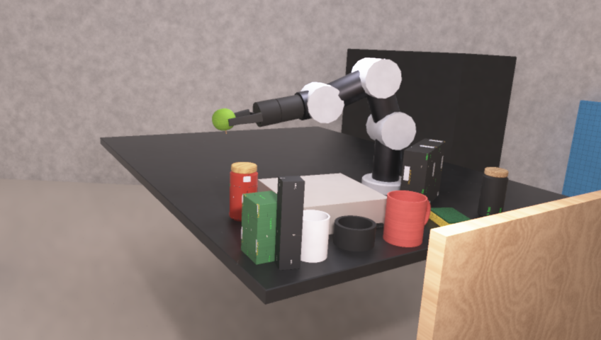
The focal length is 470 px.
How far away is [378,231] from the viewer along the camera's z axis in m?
1.115

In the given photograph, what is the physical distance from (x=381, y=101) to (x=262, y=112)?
34.5cm

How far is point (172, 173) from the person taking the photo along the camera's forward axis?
4.969 ft

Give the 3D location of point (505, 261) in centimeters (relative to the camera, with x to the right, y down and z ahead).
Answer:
(22.9, 10.2, 52.3)

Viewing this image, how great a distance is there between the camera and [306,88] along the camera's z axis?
141.2 cm

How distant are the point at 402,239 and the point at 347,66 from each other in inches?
79.43

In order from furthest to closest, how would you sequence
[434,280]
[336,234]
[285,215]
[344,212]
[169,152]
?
[169,152], [344,212], [336,234], [285,215], [434,280]

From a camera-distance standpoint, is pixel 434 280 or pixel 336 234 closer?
pixel 434 280

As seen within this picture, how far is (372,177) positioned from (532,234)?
914mm

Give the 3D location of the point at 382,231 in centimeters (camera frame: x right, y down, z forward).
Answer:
(19.4, 14.7, 111.2)

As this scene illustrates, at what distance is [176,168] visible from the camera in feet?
5.204

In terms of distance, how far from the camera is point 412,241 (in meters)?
1.029

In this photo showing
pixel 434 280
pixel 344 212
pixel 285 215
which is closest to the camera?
pixel 434 280

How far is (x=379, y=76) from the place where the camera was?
4.283 ft

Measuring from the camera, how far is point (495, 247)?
1.656 ft

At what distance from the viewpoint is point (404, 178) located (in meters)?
1.249

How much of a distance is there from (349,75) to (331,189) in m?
0.377

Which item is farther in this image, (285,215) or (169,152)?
(169,152)

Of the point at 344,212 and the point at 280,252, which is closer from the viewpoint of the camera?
the point at 280,252

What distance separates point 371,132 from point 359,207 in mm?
396

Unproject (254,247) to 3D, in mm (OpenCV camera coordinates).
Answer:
(-90, 151, 910)

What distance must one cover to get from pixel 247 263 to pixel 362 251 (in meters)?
0.249

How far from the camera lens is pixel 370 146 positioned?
2125 mm
